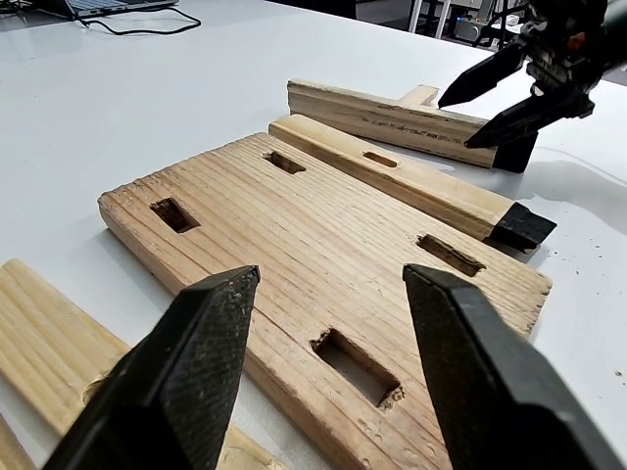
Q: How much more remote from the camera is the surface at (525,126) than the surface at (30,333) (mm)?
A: 105 mm.
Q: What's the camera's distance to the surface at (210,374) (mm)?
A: 65 mm.
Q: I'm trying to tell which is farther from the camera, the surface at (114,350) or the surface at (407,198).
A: The surface at (407,198).
